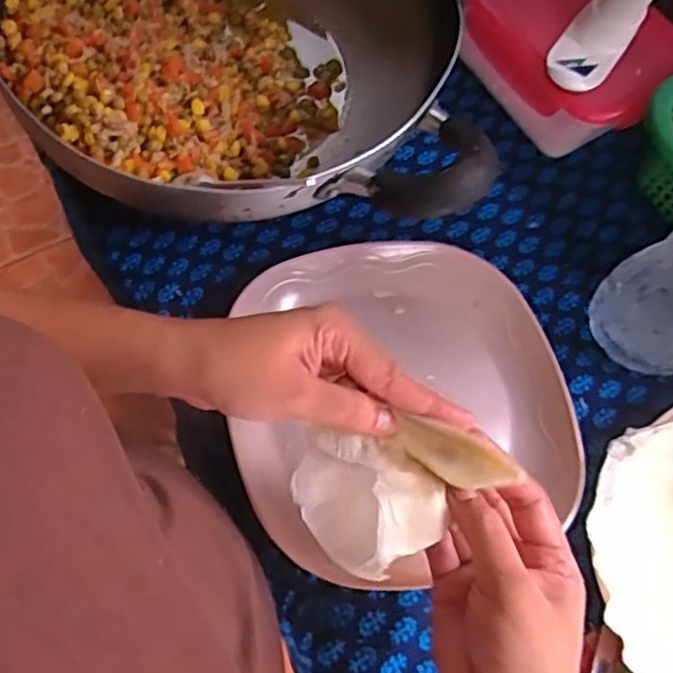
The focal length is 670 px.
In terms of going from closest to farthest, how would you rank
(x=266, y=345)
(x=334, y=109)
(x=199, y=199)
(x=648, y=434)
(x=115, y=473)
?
(x=115, y=473) < (x=266, y=345) < (x=199, y=199) < (x=648, y=434) < (x=334, y=109)

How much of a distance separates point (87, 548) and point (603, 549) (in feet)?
1.045

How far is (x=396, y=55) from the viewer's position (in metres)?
0.485

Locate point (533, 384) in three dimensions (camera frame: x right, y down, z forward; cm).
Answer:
(12.7, 3.0, 47.8)

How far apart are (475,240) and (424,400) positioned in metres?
0.217

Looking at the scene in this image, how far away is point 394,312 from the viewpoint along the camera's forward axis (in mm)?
481

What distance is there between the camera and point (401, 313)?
0.482 meters

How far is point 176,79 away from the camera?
0.444 metres

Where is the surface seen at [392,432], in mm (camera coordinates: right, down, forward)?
(26, 47, 348)

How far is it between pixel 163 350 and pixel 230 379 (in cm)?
3.7

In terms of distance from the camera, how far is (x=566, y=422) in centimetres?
46.7

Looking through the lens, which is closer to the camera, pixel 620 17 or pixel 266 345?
pixel 266 345

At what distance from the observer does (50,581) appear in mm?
195

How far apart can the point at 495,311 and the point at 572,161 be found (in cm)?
14.8

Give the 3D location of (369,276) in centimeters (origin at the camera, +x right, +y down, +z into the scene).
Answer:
(2.1, -4.4, 47.7)

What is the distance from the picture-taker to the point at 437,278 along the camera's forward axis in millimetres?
488

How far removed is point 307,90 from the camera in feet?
1.685

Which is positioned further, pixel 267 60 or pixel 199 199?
pixel 267 60

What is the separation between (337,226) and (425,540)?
24.1cm

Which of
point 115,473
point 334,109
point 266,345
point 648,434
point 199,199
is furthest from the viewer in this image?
point 334,109

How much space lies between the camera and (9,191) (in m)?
1.358

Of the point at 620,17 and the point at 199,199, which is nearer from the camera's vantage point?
the point at 199,199

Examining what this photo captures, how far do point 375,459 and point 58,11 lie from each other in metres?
0.377
